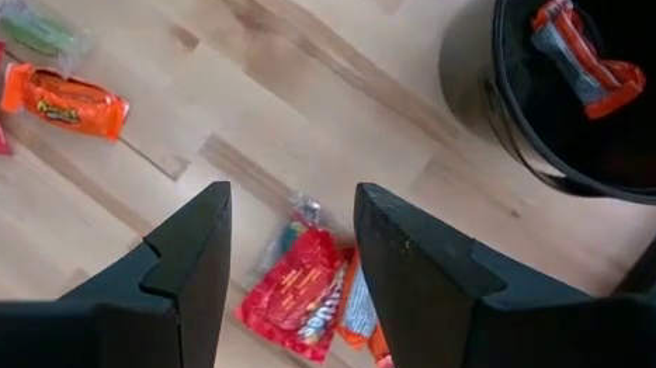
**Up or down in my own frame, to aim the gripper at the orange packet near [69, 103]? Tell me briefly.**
It's down in the gripper's frame.

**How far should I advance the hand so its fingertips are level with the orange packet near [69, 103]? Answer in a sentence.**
The orange packet near [69, 103] lies ahead of the gripper tips, along the gripper axis, by 18.6 cm.

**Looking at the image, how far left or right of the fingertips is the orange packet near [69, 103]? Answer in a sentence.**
The side offset from the fingertips to the orange packet near [69, 103] works out to 13.5 cm to the left.

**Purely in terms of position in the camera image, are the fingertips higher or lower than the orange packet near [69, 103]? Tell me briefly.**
In the camera image, the fingertips appear lower than the orange packet near [69, 103].

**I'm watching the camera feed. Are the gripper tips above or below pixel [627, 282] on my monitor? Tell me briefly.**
In the photo, the gripper tips are above pixel [627, 282].

